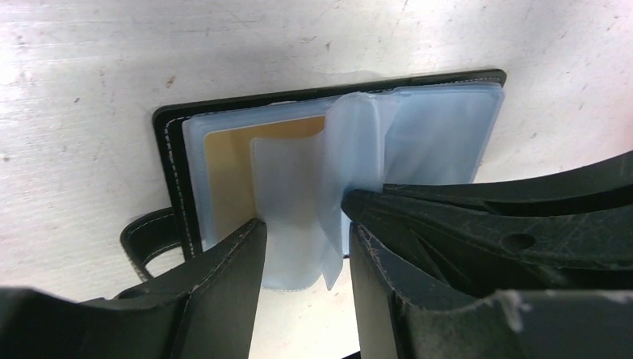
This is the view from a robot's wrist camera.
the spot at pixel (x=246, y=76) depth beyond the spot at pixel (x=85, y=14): 0.028 m
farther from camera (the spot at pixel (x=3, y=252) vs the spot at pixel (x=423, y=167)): The spot at pixel (x=423, y=167)
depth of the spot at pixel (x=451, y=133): 0.167 m
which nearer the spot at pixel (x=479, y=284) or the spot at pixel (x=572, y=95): The spot at pixel (x=479, y=284)
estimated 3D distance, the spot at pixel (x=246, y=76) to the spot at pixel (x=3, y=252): 0.103 m
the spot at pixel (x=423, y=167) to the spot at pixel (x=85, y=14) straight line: 0.145 m
